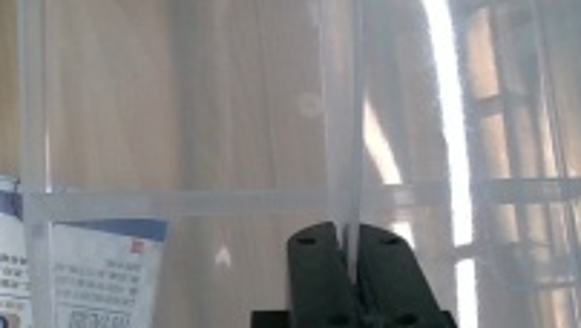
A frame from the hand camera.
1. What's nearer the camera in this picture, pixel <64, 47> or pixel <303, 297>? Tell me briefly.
Going with pixel <303, 297>.
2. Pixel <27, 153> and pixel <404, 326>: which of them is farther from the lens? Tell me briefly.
Pixel <27, 153>.
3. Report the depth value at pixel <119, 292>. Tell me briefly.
Close to 9.7 in.
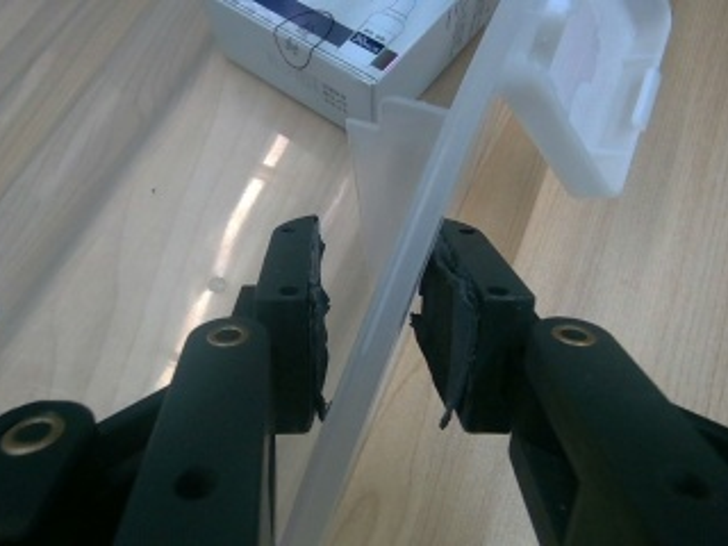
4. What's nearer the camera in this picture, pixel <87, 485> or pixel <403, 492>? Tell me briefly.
Going with pixel <87, 485>.
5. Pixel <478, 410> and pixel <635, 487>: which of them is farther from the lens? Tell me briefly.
Pixel <478, 410>.
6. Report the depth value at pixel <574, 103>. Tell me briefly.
Close to 4.5 in.
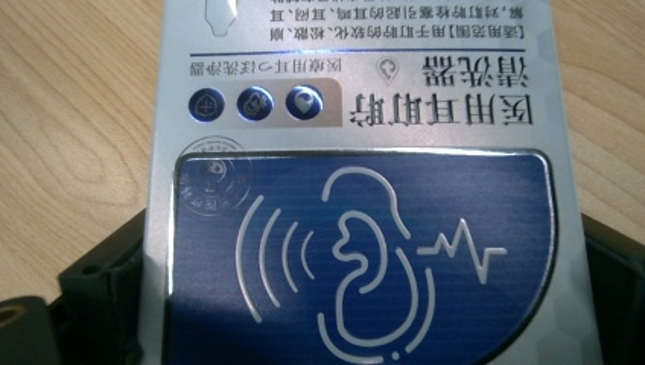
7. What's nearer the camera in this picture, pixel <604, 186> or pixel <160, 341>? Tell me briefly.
Going with pixel <160, 341>.
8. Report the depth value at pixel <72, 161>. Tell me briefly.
Close to 4.2 in.
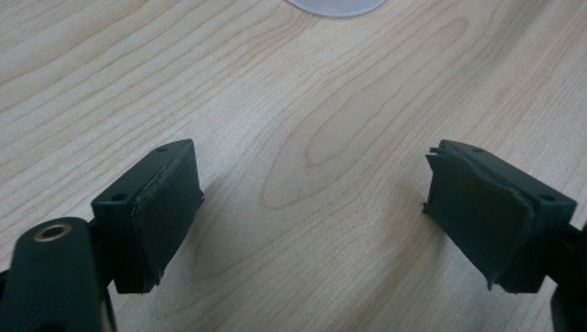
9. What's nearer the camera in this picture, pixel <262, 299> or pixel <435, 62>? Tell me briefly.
Going with pixel <262, 299>.
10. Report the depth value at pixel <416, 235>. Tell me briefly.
Close to 3.8 in.
